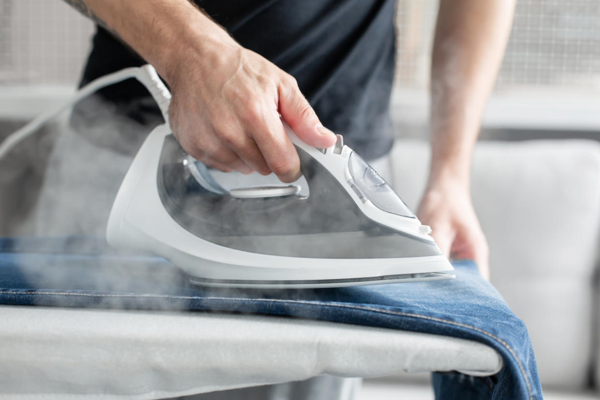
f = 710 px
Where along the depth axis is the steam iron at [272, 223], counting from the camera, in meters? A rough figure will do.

0.61m.

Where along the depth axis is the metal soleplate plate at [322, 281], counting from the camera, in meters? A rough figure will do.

0.58m.

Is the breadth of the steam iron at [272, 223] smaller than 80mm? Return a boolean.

False

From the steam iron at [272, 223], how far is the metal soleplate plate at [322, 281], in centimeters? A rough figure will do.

7cm.

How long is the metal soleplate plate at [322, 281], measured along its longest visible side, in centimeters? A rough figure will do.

21cm.

